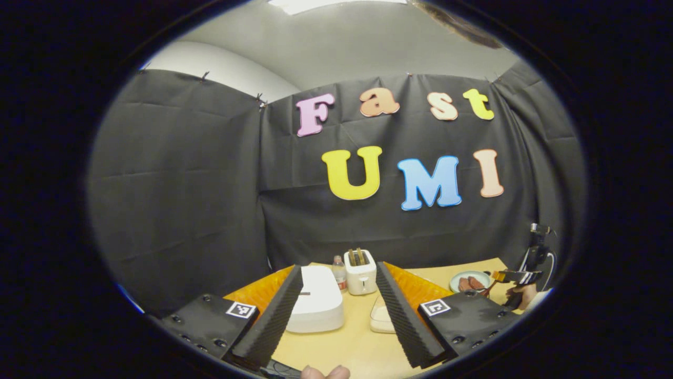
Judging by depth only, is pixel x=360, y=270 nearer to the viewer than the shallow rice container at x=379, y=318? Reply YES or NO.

NO

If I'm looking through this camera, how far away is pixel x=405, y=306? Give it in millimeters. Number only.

70

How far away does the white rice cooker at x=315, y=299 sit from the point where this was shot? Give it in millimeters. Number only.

415

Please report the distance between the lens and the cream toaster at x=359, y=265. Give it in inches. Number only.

27.1

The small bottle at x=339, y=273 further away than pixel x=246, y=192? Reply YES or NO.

NO

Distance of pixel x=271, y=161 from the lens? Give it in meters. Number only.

1.166

